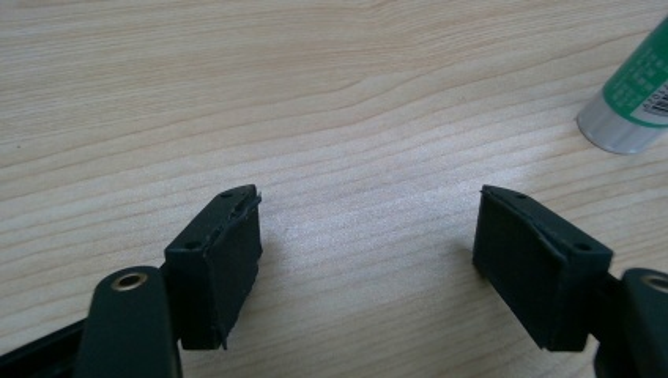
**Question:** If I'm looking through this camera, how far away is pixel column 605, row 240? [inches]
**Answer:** 4.3 inches

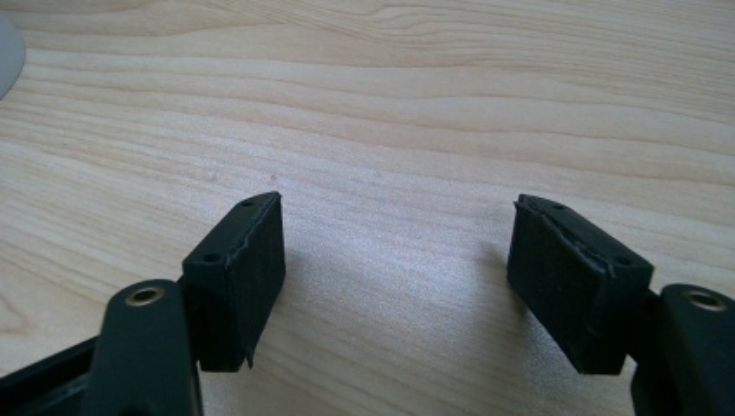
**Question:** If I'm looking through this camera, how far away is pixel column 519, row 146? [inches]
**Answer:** 5.0 inches

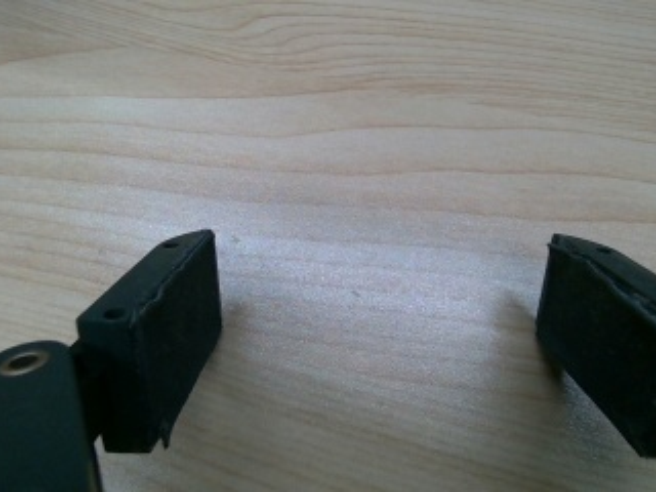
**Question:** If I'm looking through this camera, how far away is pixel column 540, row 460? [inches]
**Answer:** 3.5 inches

